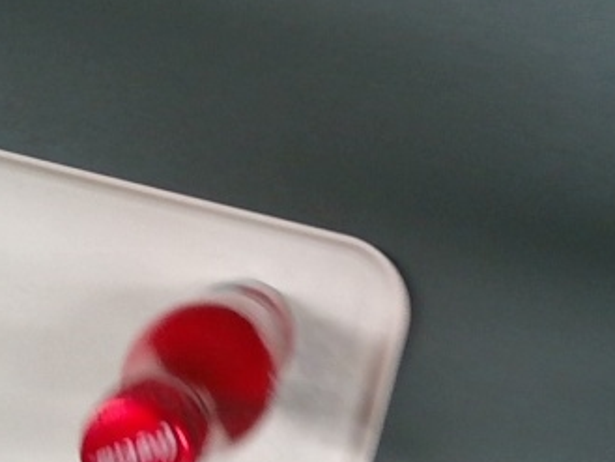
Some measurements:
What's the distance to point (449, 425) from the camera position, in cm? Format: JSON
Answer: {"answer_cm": 35.2}
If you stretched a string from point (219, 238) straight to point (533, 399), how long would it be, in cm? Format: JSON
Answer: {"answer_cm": 17.2}
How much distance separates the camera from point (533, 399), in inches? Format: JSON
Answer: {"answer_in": 13.9}
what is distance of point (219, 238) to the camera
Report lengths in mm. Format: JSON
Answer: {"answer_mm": 352}
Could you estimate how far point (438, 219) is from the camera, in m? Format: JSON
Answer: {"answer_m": 0.353}
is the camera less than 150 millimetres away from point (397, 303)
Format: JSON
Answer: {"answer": false}
